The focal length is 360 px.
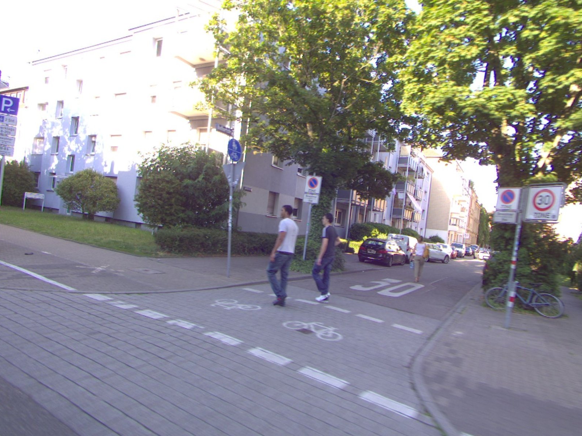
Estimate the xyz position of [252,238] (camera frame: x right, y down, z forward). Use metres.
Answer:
(-1.65, 0.84, 15.46)

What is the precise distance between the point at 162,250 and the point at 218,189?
3562mm

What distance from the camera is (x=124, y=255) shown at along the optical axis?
10.9 meters

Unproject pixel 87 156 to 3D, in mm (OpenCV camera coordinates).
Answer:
(-14482, -4213, 26135)

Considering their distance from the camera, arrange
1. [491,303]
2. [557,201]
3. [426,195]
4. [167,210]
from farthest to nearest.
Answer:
[426,195]
[167,210]
[491,303]
[557,201]

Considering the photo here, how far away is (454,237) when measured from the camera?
66.0 metres

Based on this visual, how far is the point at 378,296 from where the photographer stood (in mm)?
9483

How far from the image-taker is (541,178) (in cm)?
990

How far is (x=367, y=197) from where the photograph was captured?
18633 mm

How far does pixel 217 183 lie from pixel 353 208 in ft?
61.6

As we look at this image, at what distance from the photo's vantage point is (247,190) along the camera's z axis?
61.6 ft

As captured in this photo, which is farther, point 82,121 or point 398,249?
point 82,121

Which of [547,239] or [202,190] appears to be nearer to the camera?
[547,239]

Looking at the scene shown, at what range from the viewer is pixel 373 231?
2782cm

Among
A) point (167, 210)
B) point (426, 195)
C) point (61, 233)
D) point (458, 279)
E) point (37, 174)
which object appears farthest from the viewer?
point (426, 195)

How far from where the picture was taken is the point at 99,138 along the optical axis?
83.6 feet

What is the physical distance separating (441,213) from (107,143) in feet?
164

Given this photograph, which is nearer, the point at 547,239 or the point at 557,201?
the point at 557,201

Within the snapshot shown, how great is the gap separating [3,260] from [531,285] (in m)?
13.1

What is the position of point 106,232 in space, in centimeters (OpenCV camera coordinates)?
(-839, 64, 1660)

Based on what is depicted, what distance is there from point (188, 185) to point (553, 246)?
12160 mm

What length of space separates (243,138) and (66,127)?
21518 millimetres

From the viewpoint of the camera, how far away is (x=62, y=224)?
1761 centimetres
